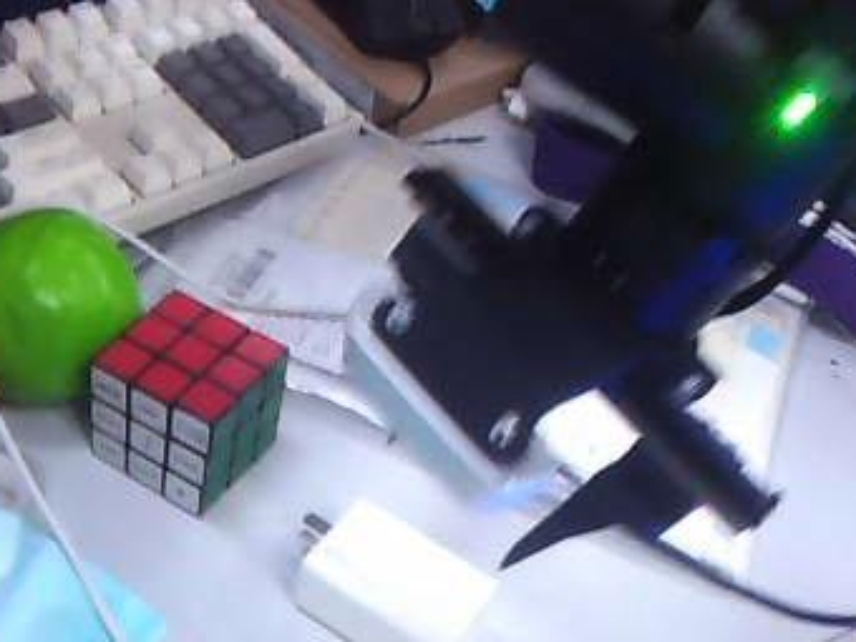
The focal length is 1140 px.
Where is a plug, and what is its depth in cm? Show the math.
Pixel: (376, 580)
Endpoints: (312, 543), (464, 637)
Span in pixels = sqrt((464 - 312)^2 + (637 - 543)^2) = 179 px
True span ≈ 7.0 cm
Depth = focal length * true span / span in pixels = 1140 * 7.0 / 179 = 44.6 cm
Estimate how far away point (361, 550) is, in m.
0.451
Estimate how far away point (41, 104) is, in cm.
56.9
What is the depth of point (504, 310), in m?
0.342
